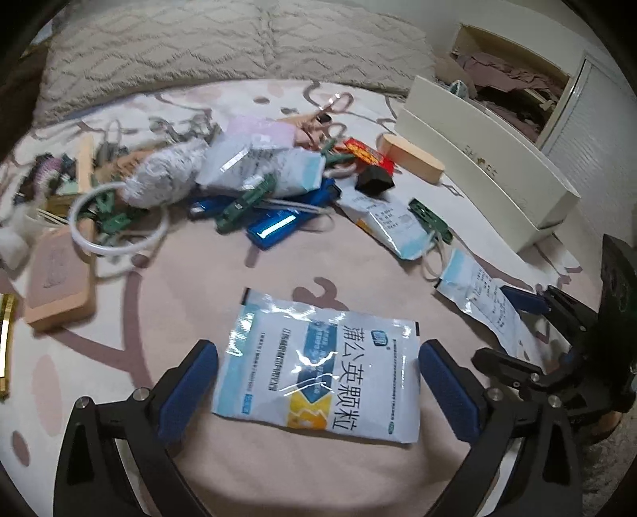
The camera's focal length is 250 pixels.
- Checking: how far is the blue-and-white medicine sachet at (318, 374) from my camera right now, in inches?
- 4.3 inches.
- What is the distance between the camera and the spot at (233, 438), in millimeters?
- 87 millimeters.
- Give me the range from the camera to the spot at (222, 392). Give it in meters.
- 0.099 meters.
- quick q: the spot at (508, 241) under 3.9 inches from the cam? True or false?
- False.
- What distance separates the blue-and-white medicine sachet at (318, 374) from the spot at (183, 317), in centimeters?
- 7.8 centimeters.
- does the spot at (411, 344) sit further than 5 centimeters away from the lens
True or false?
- True.
